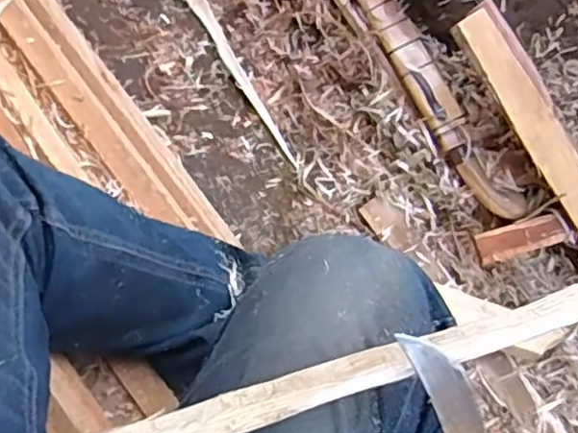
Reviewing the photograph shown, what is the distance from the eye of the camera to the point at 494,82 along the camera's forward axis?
36.12 inches

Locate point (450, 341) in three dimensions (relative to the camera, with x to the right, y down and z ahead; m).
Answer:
(0.085, 0.065, 0.346)

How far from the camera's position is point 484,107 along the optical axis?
1.02 m

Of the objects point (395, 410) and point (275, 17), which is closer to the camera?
point (395, 410)

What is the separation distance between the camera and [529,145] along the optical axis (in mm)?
922

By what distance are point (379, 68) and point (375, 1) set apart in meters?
0.12

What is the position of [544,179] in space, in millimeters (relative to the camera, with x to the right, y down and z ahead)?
(369, -54, 946)

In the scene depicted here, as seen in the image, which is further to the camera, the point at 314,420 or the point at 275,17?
the point at 275,17

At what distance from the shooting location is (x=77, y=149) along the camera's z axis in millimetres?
785

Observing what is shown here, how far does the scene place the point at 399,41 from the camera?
1047 millimetres

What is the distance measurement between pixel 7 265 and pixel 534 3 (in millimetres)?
891

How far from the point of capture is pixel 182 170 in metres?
0.90

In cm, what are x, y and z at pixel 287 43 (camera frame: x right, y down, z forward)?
(-0.3, -29.4, 112.4)

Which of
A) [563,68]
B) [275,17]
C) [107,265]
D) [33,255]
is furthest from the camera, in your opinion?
[275,17]

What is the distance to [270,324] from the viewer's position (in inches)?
14.90

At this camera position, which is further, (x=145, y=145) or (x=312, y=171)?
(x=312, y=171)

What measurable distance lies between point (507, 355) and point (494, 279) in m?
0.12

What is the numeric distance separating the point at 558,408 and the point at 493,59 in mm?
534

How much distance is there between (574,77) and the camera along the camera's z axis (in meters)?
1.01

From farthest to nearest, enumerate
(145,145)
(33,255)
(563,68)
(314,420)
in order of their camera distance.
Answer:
(563,68) > (145,145) > (33,255) > (314,420)

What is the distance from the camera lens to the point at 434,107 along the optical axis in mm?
1025

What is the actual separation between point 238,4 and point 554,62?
0.53 metres

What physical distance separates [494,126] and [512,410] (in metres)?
0.43
